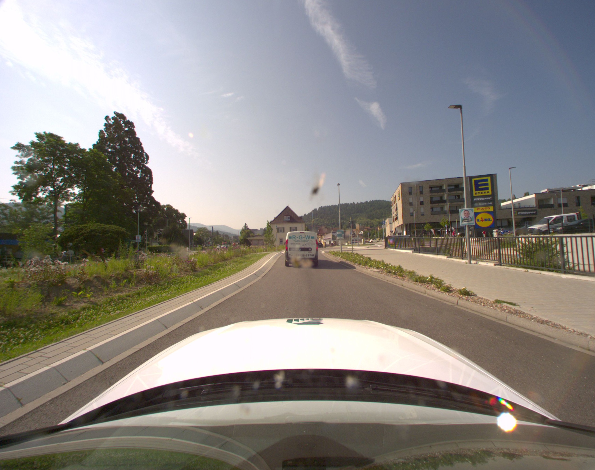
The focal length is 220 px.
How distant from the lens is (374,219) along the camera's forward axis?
2487 centimetres

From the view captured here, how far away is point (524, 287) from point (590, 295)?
3.45 ft

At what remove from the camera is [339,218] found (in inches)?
800

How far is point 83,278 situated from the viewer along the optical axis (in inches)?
238

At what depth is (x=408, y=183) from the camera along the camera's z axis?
6564cm

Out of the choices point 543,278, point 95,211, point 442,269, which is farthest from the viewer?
point 95,211

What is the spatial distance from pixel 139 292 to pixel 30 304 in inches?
81.7

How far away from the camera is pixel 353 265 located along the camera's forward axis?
36.4ft

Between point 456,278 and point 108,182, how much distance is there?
4221cm

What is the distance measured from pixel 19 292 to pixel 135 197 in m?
49.9

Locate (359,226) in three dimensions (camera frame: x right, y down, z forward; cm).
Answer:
(1499, -192, 5800)

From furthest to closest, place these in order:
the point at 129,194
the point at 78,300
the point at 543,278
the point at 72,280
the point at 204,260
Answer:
the point at 129,194 > the point at 204,260 > the point at 543,278 > the point at 72,280 > the point at 78,300

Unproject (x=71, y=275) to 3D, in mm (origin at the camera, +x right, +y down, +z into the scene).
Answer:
(-6428, 1151, 6213)

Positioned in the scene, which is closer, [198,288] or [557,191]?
[198,288]

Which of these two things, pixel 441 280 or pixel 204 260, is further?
pixel 204 260

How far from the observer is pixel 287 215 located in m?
75.0

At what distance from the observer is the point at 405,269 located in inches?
388

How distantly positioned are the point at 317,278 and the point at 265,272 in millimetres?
2389

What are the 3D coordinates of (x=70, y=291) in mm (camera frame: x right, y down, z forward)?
(-5755, 1413, 5544)

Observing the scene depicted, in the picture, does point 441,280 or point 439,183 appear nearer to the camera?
point 441,280

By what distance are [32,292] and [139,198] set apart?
47.7 metres

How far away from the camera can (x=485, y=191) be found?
2832 cm

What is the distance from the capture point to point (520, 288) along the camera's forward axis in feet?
19.2
